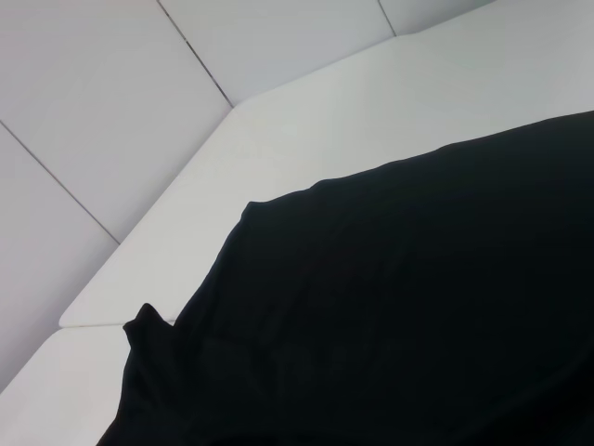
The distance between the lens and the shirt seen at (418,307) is 0.430 meters.
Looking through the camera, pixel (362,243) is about 0.532 meters away.
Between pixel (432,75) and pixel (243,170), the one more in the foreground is pixel (432,75).
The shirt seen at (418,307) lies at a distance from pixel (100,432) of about 0.335 meters.
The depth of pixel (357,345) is 0.435 meters.
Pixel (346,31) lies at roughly 0.925 meters from the camera.
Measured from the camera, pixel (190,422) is 0.479 meters away.
